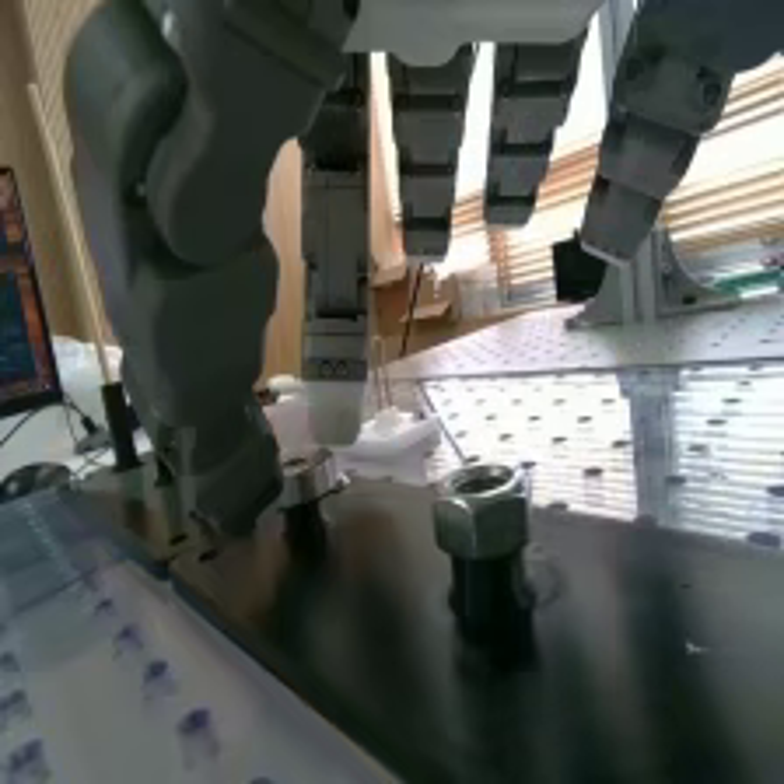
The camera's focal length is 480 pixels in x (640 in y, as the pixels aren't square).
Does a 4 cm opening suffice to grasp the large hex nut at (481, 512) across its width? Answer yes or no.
Yes

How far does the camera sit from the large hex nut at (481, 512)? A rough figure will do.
9 cm

